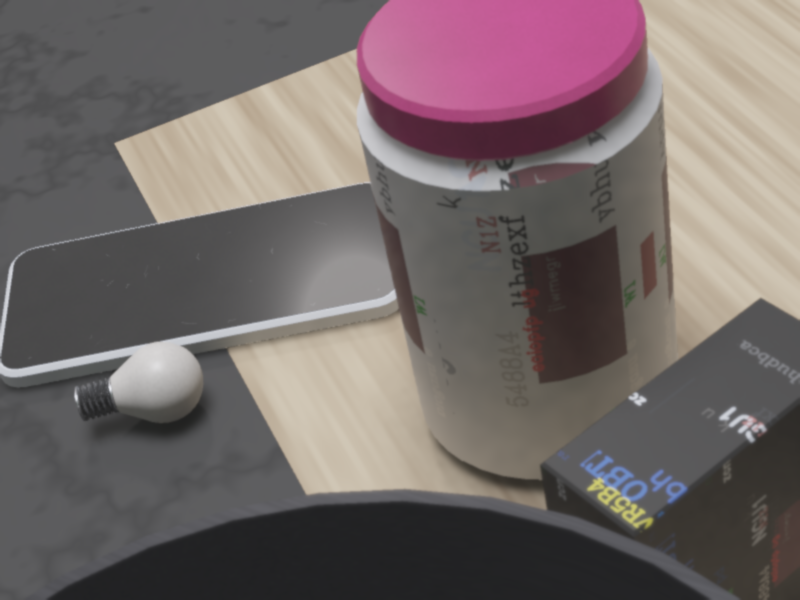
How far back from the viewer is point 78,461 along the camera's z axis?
47.3 centimetres

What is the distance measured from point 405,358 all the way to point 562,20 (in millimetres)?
149

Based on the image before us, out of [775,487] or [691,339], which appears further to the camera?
[691,339]

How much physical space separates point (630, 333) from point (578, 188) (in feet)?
0.188

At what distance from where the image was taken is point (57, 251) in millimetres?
542

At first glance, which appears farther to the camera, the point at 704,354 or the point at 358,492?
the point at 704,354

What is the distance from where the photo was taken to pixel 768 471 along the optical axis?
12.95 inches

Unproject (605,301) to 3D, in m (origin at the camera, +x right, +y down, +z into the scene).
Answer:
(0.054, 0.000, 0.387)

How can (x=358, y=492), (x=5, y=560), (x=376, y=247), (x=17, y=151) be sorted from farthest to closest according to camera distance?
(x=17, y=151)
(x=376, y=247)
(x=5, y=560)
(x=358, y=492)

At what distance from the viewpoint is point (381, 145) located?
37.3cm

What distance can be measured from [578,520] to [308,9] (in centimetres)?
42.1

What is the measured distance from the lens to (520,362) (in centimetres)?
39.6

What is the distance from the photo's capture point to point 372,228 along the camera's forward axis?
20.52 inches

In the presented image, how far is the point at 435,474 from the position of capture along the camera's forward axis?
1.456 ft

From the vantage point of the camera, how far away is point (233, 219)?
0.538 metres

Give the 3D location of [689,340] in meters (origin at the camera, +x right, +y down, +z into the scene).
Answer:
(0.091, 0.013, 0.467)

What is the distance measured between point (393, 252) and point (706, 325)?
12.5 cm
